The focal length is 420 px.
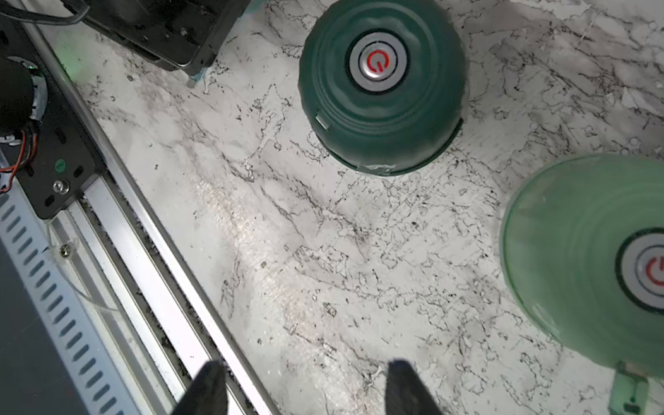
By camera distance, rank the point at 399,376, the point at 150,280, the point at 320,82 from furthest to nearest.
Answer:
the point at 150,280 → the point at 320,82 → the point at 399,376

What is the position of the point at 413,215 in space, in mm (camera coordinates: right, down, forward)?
(55, 3, 297)

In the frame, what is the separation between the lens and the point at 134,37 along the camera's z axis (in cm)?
21.7

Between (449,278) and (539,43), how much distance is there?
158 millimetres

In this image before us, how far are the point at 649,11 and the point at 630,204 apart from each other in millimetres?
174

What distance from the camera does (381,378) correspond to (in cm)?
30.3

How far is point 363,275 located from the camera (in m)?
0.304

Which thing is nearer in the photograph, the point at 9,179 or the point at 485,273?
the point at 485,273

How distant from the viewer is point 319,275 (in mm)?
310

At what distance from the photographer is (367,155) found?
193mm

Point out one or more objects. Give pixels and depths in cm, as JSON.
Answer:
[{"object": "dark green grinder", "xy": [382, 78], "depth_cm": 18.4}, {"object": "mint green grinder", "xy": [634, 266], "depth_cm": 17.1}]

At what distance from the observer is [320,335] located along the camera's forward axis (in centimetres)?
31.1

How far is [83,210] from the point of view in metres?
0.349

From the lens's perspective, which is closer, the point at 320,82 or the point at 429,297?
the point at 320,82

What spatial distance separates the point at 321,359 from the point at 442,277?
99 mm

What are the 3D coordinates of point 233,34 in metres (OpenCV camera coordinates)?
(-0.079, -0.130, 0.321)

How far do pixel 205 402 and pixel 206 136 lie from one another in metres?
0.268

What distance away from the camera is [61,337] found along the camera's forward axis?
0.351 meters
